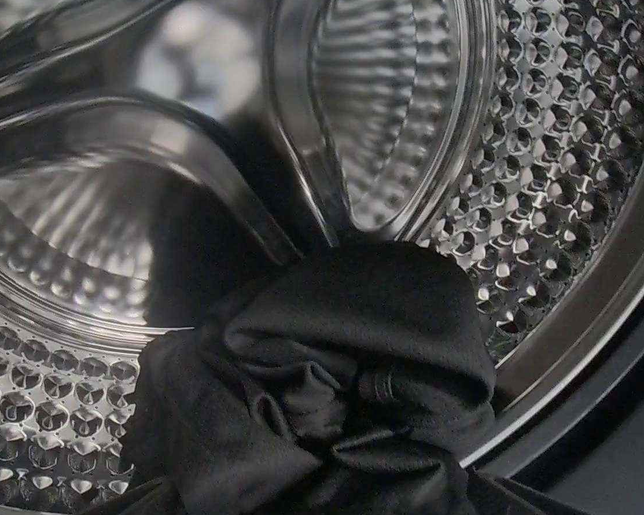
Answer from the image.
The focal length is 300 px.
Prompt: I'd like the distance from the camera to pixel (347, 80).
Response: ~22.8 cm

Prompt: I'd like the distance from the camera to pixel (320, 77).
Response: ~21.1 cm

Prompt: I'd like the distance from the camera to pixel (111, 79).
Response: ~15.8 cm

